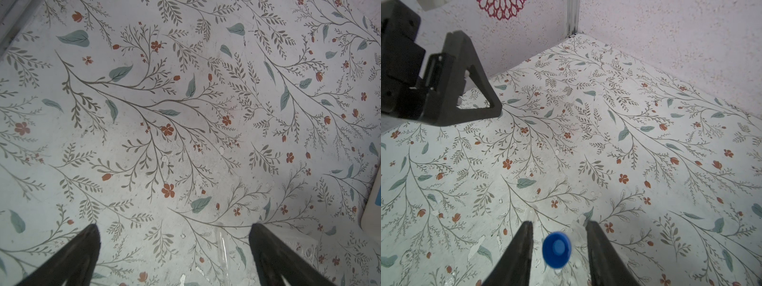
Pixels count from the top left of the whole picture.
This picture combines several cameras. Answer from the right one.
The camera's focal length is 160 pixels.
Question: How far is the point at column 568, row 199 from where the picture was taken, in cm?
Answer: 26 cm or so.

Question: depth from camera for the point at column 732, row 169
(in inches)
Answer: The depth is 12 in.

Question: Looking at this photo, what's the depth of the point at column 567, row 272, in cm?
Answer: It's 21 cm away.

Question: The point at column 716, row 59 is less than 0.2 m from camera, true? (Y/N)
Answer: N.

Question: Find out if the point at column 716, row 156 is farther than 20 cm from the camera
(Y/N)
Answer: Y.

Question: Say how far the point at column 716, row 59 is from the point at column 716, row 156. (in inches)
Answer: It comes to 9 in.

